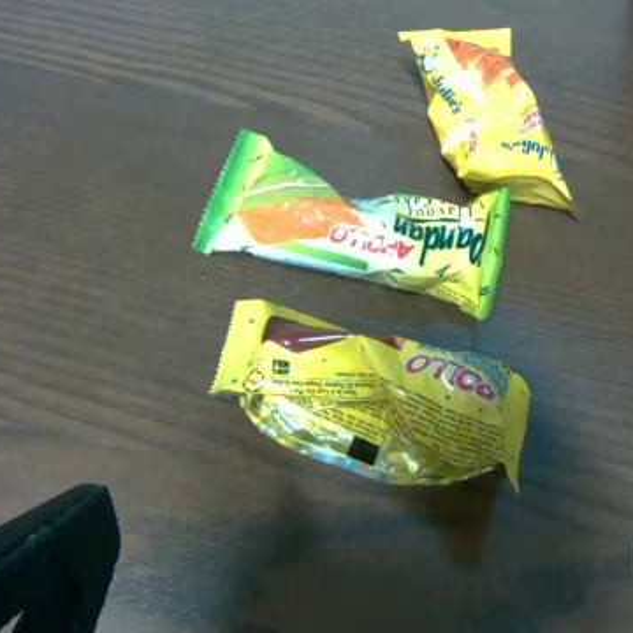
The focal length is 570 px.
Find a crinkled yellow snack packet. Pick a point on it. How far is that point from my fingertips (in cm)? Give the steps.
Where the fingertips would meet: pixel (368, 519), depth ≈ 9.5 cm
Crinkled yellow snack packet: pixel (401, 410), depth ≈ 18.4 cm
Ahead = object depth − fingertip depth = 18.4 − 9.5 = 8.9 cm
Right of the fingertips ≈ 1.0 cm
Down from the fingertips ≈ -0.4 cm
Straight-line distance = √(ahead² + right² + down²) = √(8.9² + 1.0² + (-0.4)²) = 9.0 cm
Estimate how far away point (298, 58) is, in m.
0.315
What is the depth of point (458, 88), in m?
0.272
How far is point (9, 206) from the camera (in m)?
0.242
